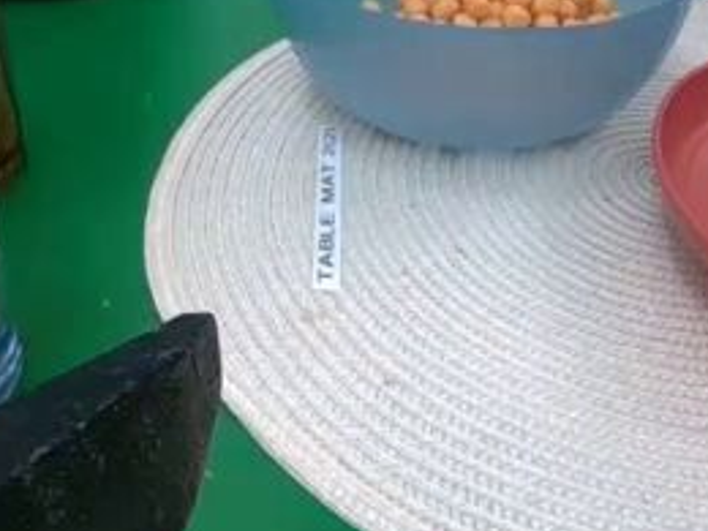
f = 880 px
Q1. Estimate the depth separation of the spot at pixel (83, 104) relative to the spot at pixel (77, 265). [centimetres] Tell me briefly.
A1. 7.8 cm farther.

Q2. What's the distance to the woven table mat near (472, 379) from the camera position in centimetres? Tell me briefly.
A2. About 25.5 cm.

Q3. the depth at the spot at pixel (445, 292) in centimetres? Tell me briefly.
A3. Estimated at 28.3 cm.

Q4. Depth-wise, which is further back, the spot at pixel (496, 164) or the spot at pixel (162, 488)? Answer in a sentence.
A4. It's the spot at pixel (496, 164).

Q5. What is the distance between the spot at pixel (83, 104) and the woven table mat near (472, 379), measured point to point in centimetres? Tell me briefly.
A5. About 21.9 cm.

